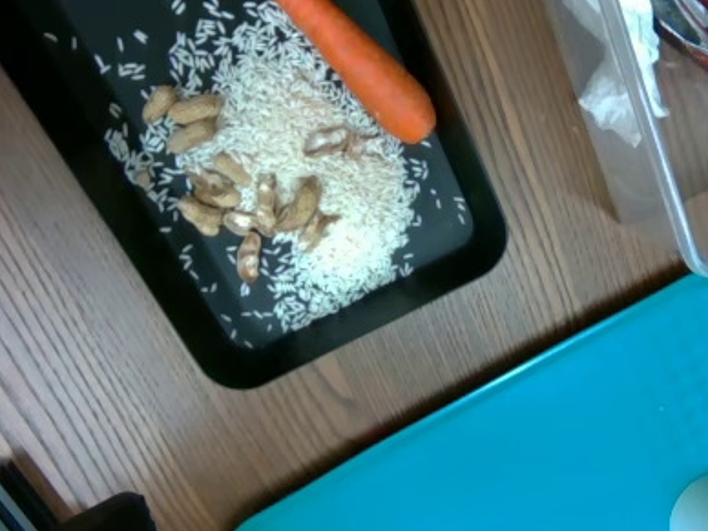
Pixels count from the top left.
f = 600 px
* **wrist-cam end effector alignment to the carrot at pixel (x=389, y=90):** Left: 2.6 centimeters, up: 4.3 centimeters
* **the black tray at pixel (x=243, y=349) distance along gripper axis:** 24.3 centimeters
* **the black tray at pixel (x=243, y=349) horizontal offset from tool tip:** Left: 11.8 centimeters
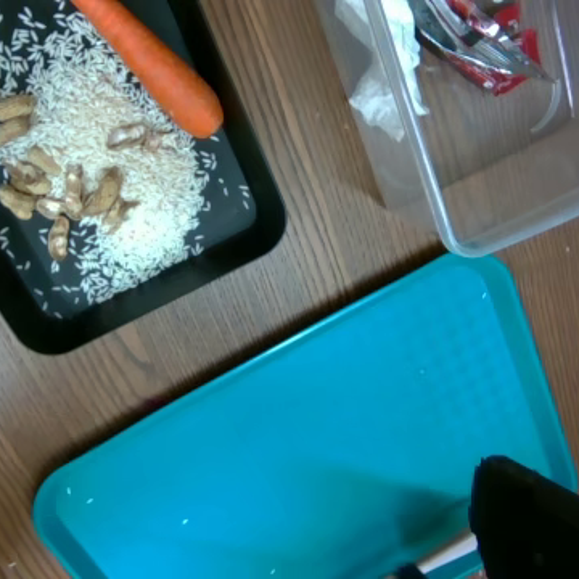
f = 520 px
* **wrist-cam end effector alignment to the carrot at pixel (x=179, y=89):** Left: 2.8 centimeters, up: 4.4 centimeters
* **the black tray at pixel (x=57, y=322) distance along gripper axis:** 24.3 centimeters
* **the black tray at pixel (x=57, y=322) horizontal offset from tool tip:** Left: 11.6 centimeters
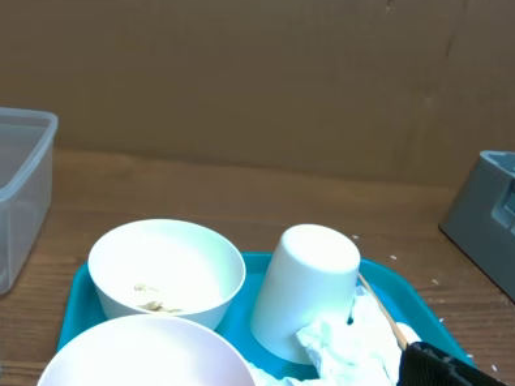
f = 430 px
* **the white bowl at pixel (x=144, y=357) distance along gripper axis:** 11.9 centimeters
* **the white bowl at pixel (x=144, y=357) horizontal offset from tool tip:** Left: 3.3 centimeters
